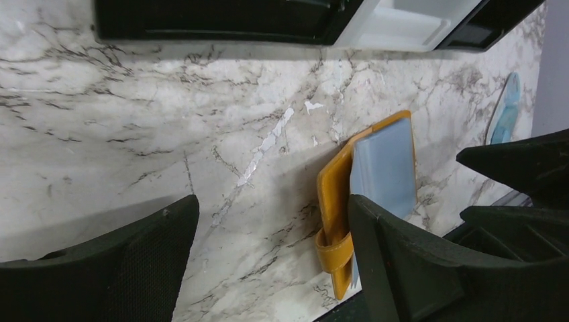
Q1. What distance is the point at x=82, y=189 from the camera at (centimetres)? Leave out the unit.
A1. 12.9

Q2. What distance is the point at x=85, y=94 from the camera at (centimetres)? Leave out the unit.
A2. 12.5

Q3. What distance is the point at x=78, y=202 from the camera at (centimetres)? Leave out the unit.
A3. 12.9

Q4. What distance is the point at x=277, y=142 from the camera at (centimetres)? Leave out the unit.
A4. 19.3

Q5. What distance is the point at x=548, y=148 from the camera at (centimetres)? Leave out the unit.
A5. 23.2

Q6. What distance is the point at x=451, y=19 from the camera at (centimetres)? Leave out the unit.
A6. 21.8

